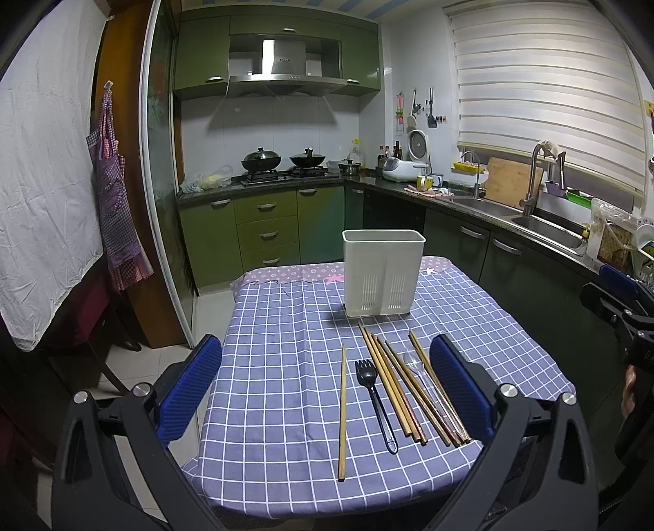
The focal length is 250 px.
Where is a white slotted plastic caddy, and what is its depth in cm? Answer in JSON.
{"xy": [382, 260], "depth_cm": 42.8}
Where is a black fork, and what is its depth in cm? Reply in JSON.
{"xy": [366, 373], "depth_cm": 35.0}
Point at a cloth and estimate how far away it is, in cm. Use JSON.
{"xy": [266, 460], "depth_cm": 22.8}
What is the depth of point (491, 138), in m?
1.22
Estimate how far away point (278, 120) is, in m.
1.98
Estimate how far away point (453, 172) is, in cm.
153.3
